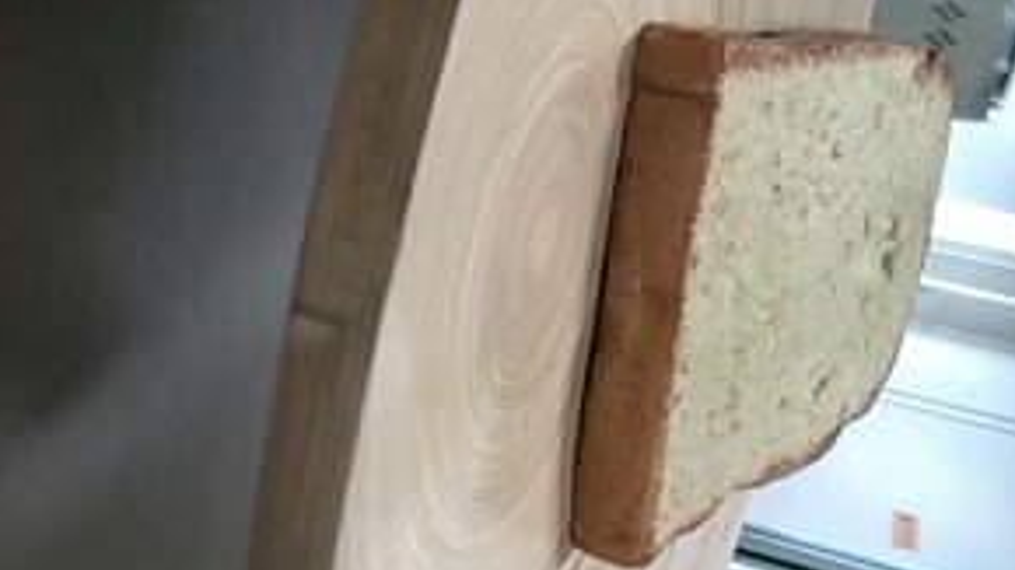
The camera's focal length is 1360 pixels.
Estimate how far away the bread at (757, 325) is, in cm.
26.3
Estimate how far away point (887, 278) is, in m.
0.29
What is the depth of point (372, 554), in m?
0.18
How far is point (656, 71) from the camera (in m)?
0.21
